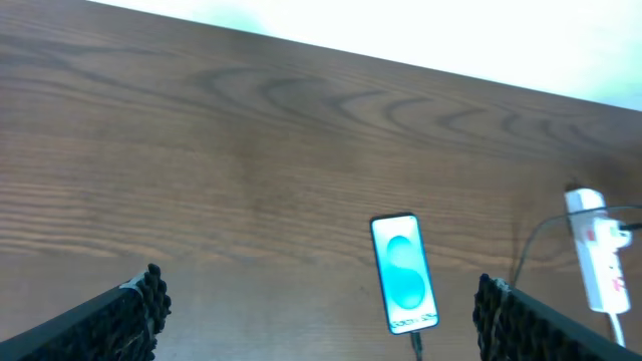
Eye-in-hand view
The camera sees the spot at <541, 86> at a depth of 64.7 centimetres.
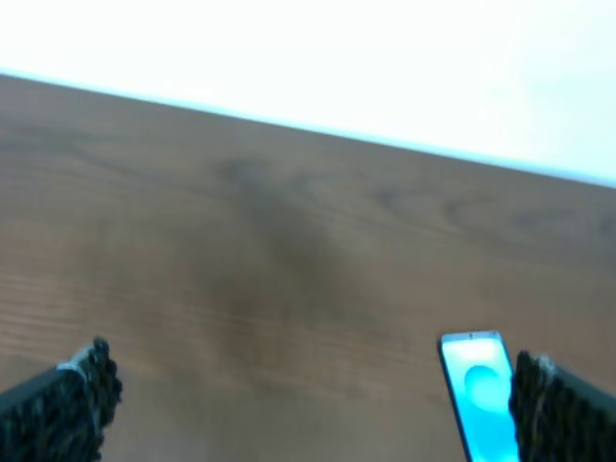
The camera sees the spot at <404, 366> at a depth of 42.2 centimetres.
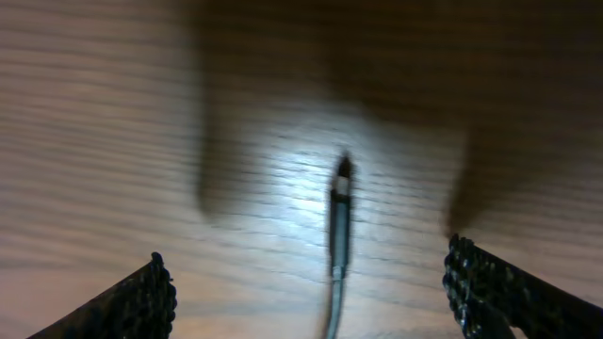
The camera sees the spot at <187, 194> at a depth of 11.0 centimetres.
